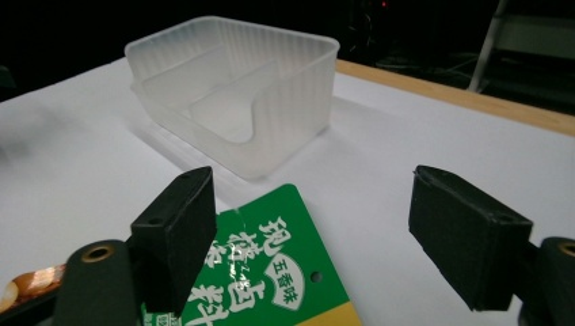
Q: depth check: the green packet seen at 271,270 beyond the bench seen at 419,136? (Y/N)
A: N
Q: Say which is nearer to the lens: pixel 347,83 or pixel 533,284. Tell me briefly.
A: Looking at pixel 347,83 and pixel 533,284, what sits nearer the lens is pixel 533,284.
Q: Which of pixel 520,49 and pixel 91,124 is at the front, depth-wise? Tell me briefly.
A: Between pixel 91,124 and pixel 520,49, the nearer to the camera turns out to be pixel 91,124.
